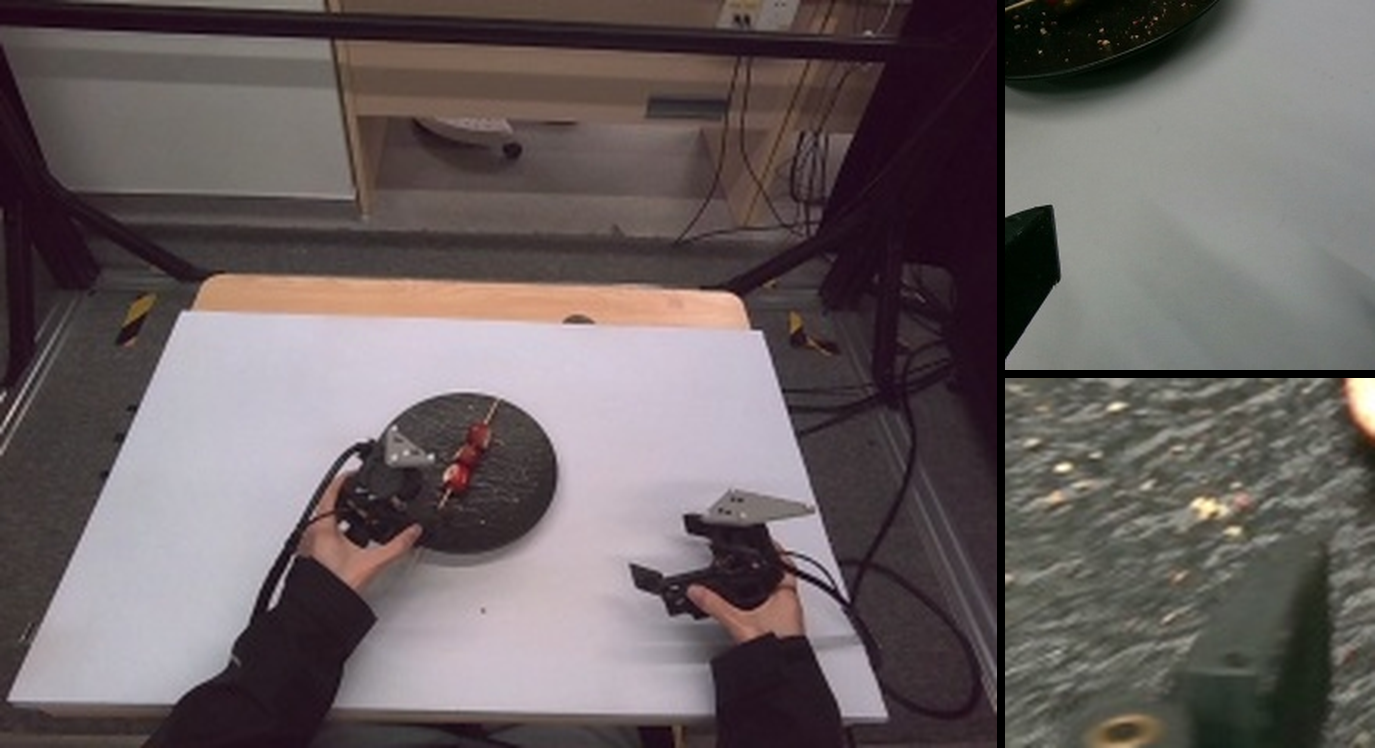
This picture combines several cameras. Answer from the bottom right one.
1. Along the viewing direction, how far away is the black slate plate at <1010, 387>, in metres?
0.153
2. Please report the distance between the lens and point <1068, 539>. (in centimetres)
14.0
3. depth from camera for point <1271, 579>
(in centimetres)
8.8
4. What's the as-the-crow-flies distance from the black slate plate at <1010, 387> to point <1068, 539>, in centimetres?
3.2
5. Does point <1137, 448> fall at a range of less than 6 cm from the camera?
No.
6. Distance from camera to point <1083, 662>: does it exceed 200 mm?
No.
